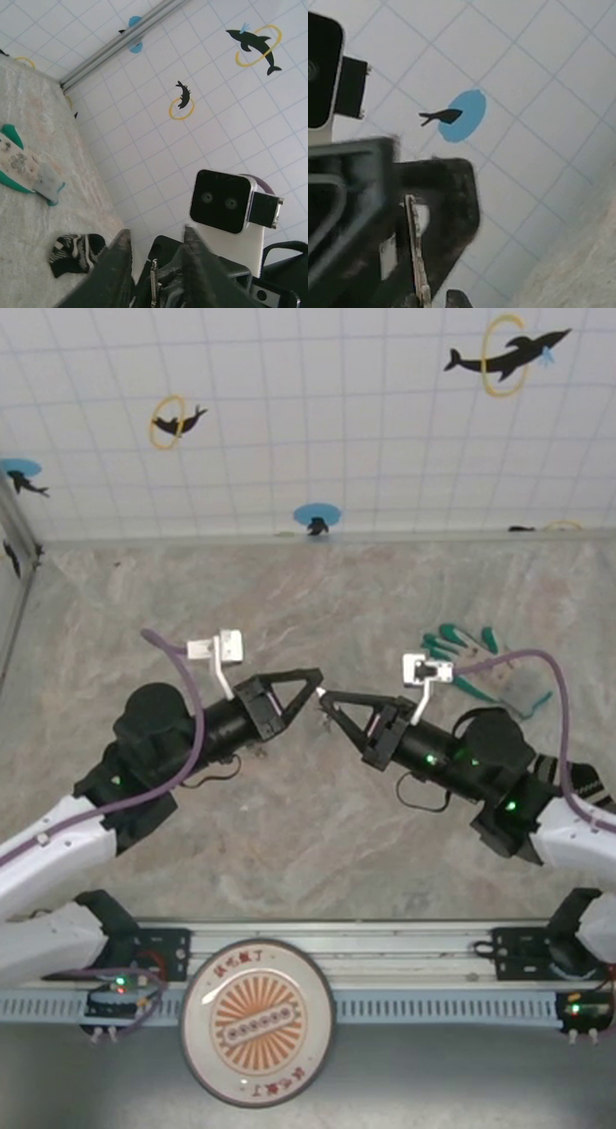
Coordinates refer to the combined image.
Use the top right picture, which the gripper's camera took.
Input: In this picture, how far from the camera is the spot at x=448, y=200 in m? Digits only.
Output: 0.12
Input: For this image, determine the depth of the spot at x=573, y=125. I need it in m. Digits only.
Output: 0.78
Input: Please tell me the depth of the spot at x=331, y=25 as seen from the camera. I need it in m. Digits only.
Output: 0.18
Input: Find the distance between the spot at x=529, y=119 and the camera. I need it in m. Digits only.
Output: 0.76
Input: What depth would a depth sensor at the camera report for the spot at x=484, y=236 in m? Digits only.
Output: 0.75
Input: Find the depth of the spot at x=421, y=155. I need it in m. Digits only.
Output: 0.72
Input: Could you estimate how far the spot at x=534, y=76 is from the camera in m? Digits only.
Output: 0.76
